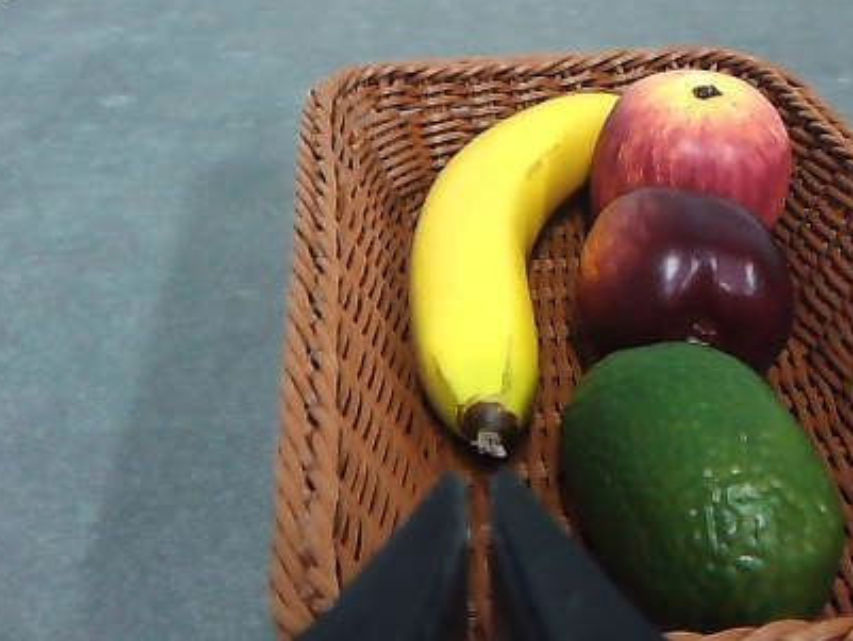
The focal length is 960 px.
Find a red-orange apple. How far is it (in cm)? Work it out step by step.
Position in the image: (683, 128)
Opposite edges: (599, 137), (790, 151)
Size in pixels = √((790 − 599)² + (151 − 137)²) = 192 px
Real size ≈ 6.6 cm
Depth = focal length × real size / size in pixels = 960 × 6.6 / 192 = 33.0 cm
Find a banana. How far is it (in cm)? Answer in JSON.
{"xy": [490, 203], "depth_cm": 32.9}
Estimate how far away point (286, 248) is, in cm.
39.5
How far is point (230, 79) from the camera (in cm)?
54.6
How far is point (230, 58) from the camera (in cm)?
57.6
